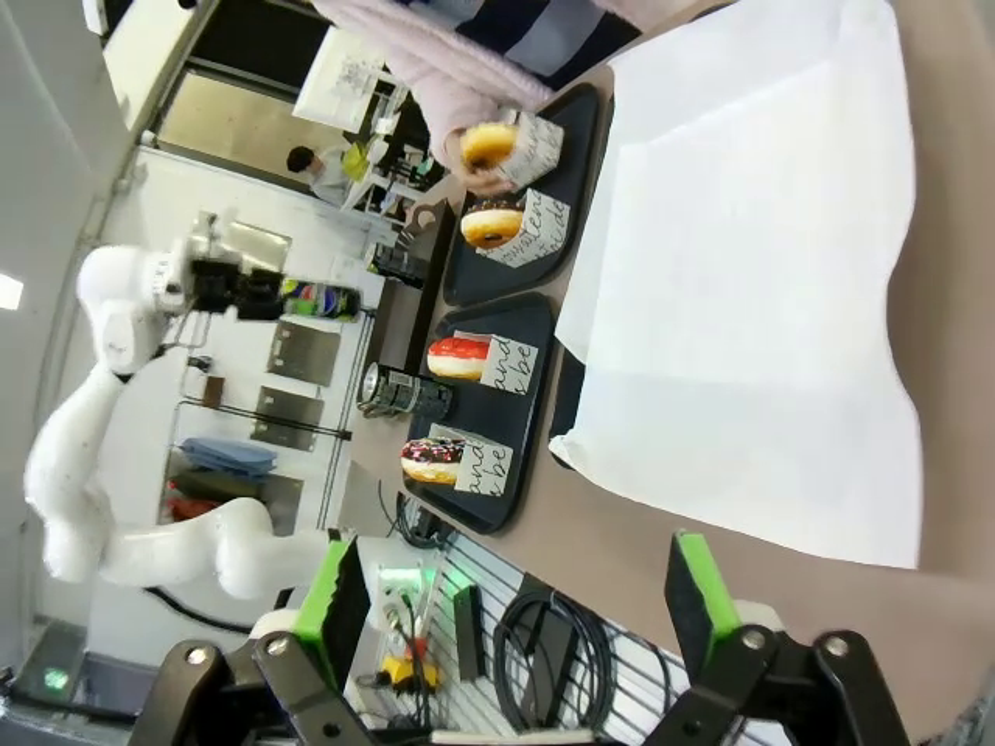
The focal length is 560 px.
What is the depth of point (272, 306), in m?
0.711
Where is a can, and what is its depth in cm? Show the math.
Location: (389, 392)
Endpoints: (361, 385), (447, 411)
Size in the image = sqrt((447 - 361)^2 + (411 - 385)^2) = 90 px
Physical size ≈ 12.1 cm
Depth = focal length * physical size / size in the image = 560 * 12.1 / 90 = 75.3 cm
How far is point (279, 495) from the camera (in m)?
3.777
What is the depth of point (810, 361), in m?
0.298
